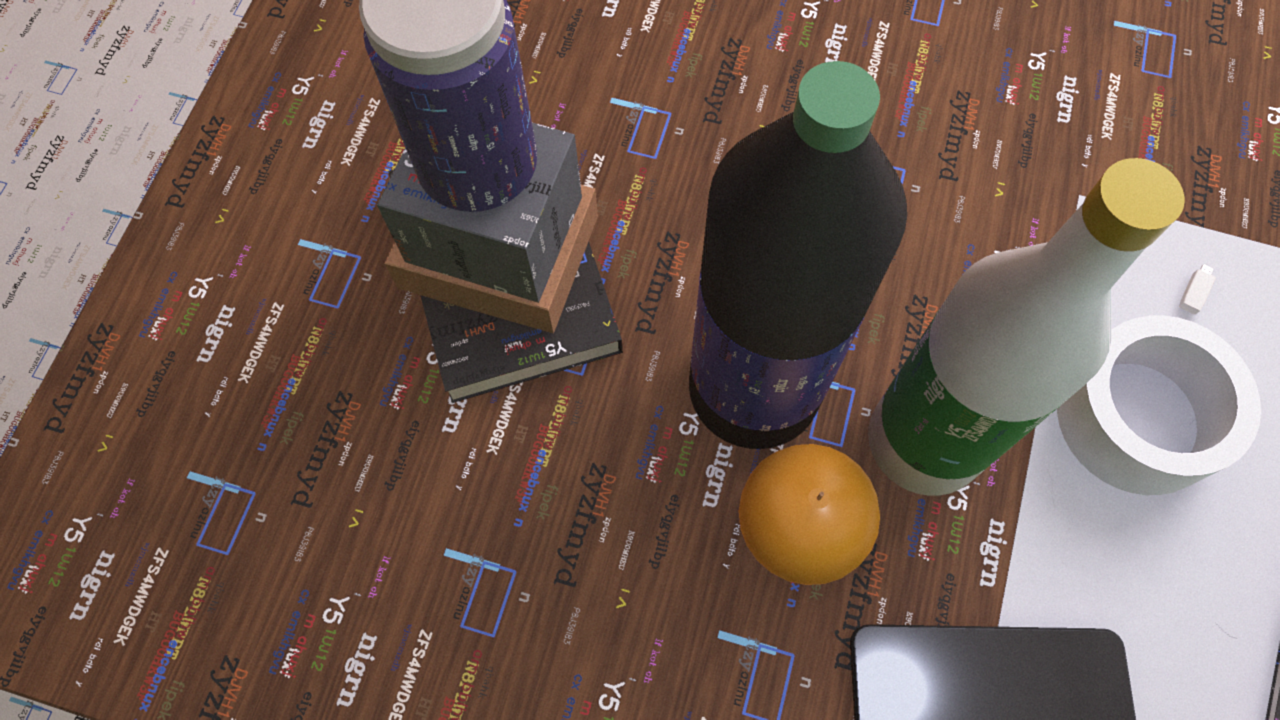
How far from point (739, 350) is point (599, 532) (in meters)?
0.179

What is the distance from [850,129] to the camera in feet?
1.191

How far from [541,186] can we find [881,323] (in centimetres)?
25.7

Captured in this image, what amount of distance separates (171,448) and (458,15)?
36.9 centimetres

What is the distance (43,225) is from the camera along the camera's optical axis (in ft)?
5.338

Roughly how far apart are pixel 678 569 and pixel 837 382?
0.534ft

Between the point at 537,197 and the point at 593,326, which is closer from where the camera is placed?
the point at 537,197

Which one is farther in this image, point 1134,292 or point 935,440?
point 1134,292

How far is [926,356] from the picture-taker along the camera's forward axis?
0.508 metres

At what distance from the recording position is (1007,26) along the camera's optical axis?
763 mm

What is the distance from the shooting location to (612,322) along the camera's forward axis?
648mm

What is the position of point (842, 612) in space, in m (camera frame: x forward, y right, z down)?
(0.602, 0.123, 0.153)

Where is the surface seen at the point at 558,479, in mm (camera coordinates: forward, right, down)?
(634, -52, 76)

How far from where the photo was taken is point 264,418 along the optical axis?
2.134 ft

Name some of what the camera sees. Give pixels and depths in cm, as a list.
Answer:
- plug [1197,290]: 66.9 cm

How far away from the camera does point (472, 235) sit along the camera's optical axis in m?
0.553

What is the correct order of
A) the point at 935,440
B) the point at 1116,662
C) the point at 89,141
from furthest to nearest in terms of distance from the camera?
the point at 89,141 → the point at 1116,662 → the point at 935,440

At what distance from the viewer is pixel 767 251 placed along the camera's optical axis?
0.417 m
